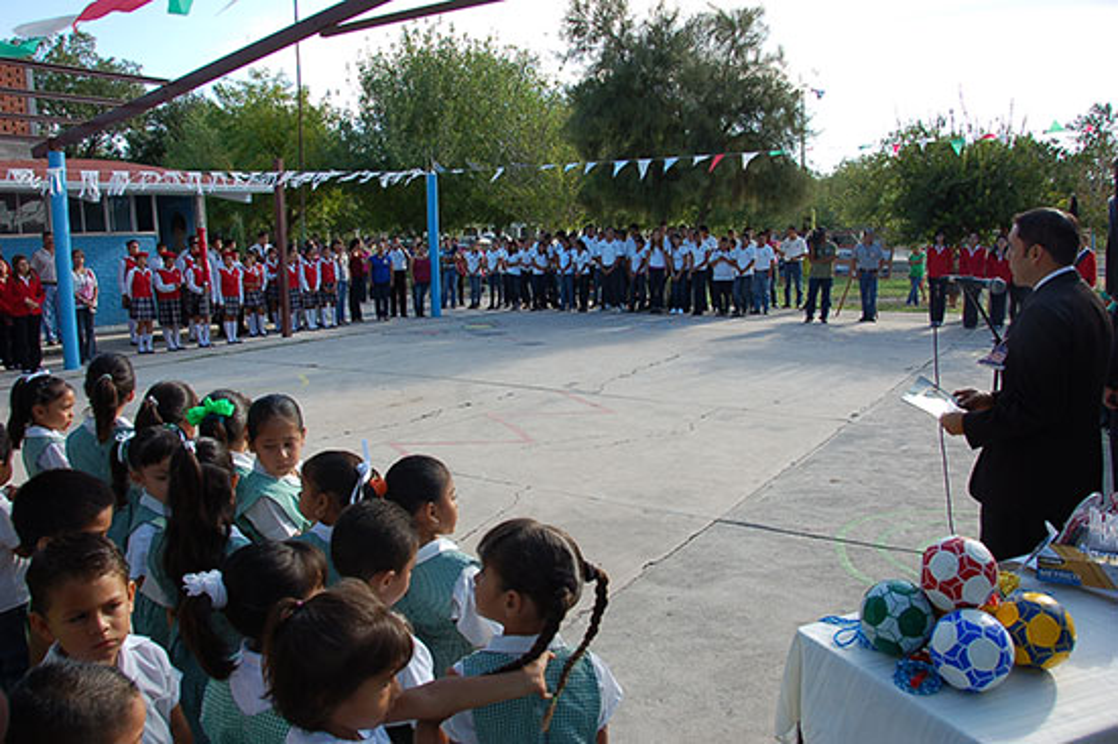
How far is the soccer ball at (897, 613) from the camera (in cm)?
229.5
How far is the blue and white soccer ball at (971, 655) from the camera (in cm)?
211.9
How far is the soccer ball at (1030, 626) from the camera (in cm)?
221.7
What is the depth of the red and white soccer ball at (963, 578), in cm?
231.4
